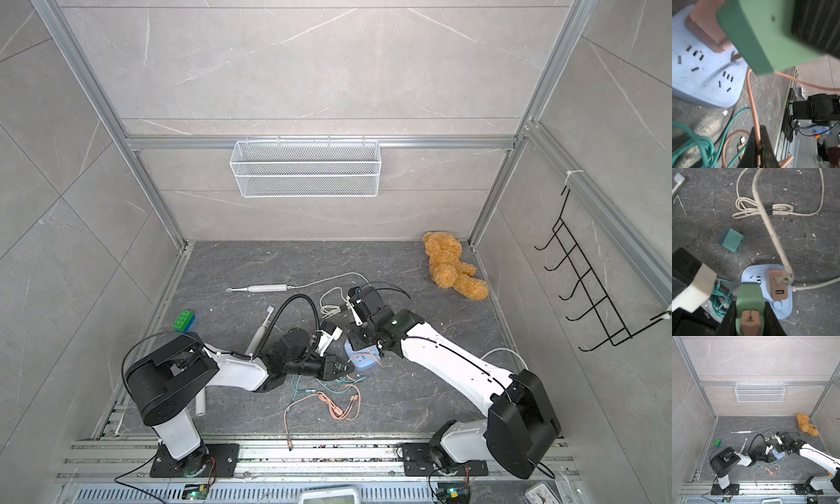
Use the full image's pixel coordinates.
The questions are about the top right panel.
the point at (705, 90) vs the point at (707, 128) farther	the point at (707, 128)
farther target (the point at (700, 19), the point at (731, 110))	the point at (731, 110)
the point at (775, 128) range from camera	254 mm
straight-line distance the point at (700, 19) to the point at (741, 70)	73 mm
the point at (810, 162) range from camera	459 mm
